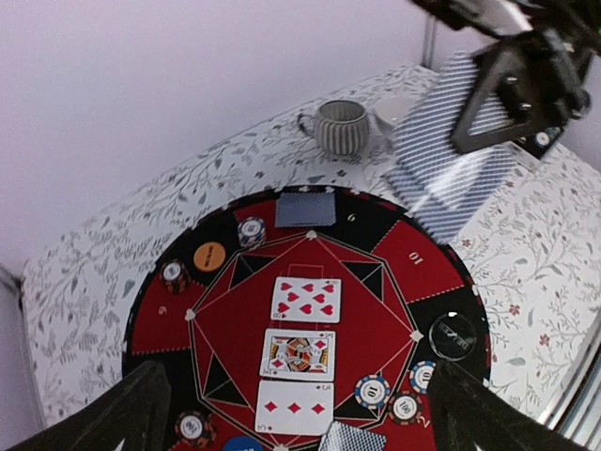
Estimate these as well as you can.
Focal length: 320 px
Of the point at x=442, y=253 and the point at x=423, y=71, the one with the larger depth is the point at x=423, y=71.
The camera sees the point at x=374, y=20 at a depth of 0.649 m.
The point at x=51, y=408 has a depth from the camera of 0.308 m.
In terms of distance to the camera, between the point at x=161, y=261 and the point at x=254, y=134 the larger belongs to the point at x=254, y=134.
Looking through the camera, the point at x=564, y=293 is about 0.350 m away.
